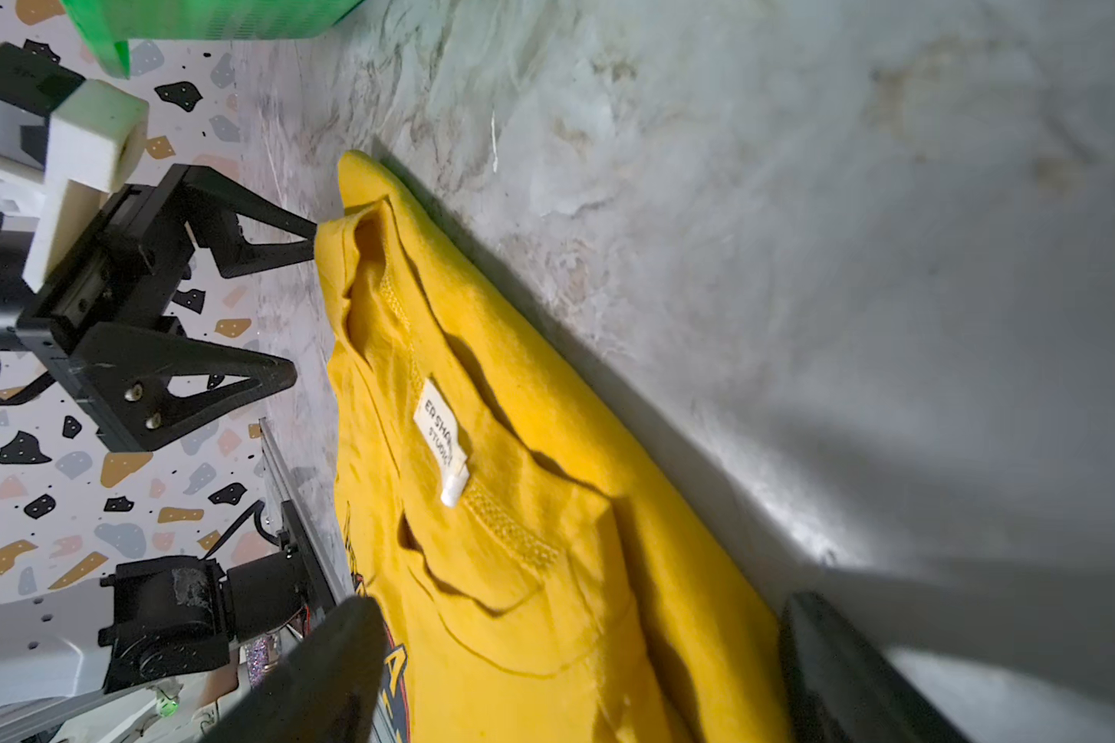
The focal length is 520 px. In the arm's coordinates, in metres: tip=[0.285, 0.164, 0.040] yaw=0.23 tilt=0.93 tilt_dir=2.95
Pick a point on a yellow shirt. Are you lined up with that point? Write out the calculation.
Yellow shirt: at (583, 663)
Going straight down, the gripper lands at: (647, 588)
Error right in the image ≈ -0.008 m
Error up in the image ≈ -0.015 m
Image right, in the arm's axes = (cos(yaw), sin(yaw)) = (cos(0.23), sin(0.23)) = (0.974, 0.228)
Image up, in the arm's axes = (-sin(yaw), cos(yaw)) = (-0.228, 0.974)
Move = error right * image right + error up * image up = -0.008 * (0.974, 0.228) + (-0.015) * (-0.228, 0.974) = (-0.004, -0.016) m
Target = tip + move = (0.285, 0.164) + (-0.004, -0.016) = (0.281, 0.148) m
Length of the move = sqrt((-0.004)^2 + (-0.016)^2) = 0.016 m
Lined up (within 0.02 m)? 0.016 < 0.02, so yes
